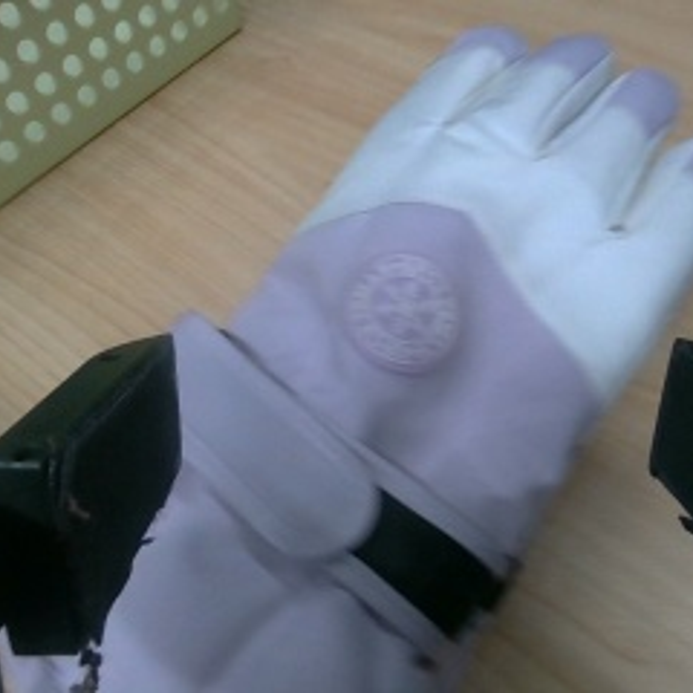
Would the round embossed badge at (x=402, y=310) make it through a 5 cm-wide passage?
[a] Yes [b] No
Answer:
[a] Yes
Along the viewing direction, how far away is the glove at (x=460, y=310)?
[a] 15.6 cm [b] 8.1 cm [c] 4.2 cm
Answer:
[a] 15.6 cm
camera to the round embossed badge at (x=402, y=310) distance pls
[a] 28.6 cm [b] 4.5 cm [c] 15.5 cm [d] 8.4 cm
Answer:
[c] 15.5 cm
